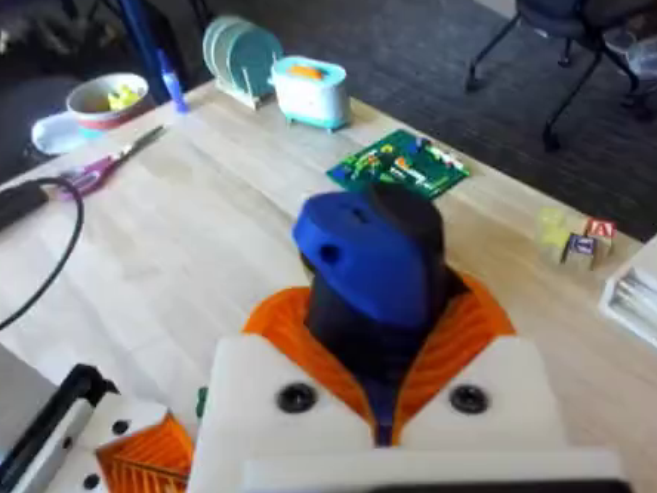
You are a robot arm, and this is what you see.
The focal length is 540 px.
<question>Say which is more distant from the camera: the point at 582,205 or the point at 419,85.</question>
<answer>Between the point at 419,85 and the point at 582,205, the one that lies farther from the camera is the point at 419,85.</answer>
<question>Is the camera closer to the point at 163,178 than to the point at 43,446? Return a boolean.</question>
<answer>False</answer>
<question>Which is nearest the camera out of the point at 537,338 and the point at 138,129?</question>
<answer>Weighing the point at 537,338 against the point at 138,129 for camera distance, the nearer is the point at 537,338.</answer>
